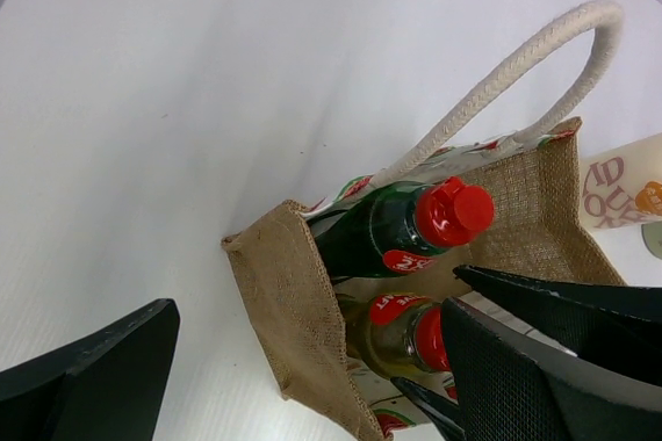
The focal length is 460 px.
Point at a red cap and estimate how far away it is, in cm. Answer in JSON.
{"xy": [454, 210], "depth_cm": 19.2}
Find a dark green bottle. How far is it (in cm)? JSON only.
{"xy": [405, 222], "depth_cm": 21.8}
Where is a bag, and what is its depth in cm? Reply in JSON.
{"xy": [537, 239], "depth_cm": 32.8}
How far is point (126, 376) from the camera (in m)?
0.113
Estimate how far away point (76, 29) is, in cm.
34.5
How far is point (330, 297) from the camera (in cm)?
21.8
